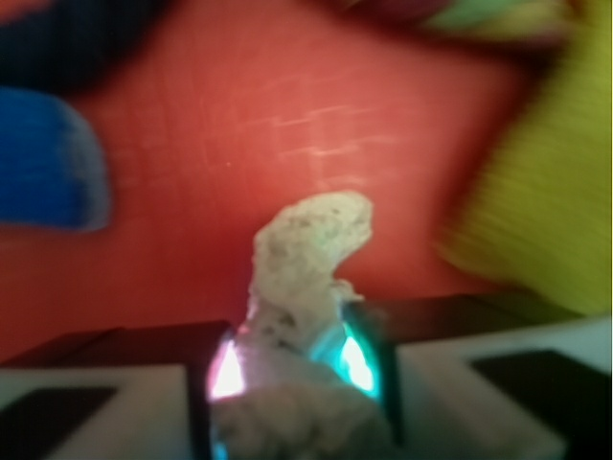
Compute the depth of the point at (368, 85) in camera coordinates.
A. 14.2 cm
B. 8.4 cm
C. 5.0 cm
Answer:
B
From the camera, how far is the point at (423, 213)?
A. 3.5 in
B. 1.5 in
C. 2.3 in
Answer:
A
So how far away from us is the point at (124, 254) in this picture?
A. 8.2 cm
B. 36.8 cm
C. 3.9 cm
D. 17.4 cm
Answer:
A
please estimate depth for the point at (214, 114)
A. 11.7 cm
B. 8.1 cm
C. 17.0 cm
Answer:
B
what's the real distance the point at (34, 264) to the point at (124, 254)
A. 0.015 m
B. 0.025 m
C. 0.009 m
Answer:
B
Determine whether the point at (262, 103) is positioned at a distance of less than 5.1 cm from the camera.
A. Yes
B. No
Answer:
B
